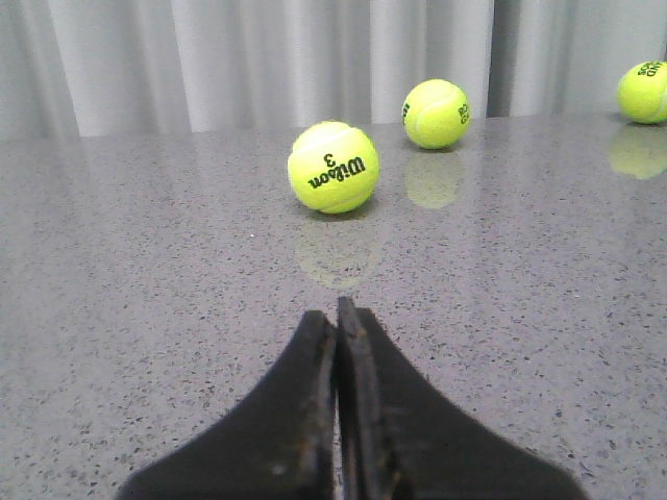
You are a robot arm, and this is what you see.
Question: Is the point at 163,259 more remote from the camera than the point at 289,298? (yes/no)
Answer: yes

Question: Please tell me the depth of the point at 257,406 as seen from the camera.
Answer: 77 millimetres

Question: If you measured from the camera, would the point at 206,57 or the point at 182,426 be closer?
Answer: the point at 182,426

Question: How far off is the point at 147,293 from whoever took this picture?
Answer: 302 millimetres

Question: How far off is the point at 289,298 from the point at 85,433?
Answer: 117 millimetres

